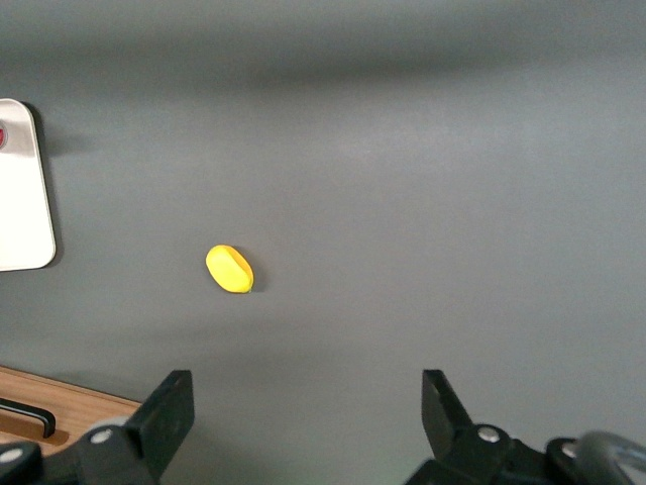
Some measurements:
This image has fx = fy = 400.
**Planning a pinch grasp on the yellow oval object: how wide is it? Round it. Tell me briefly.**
5 centimeters

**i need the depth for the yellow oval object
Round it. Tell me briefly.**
Depth: 58 centimeters.

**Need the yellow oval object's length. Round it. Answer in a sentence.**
I'd say 8 centimeters.

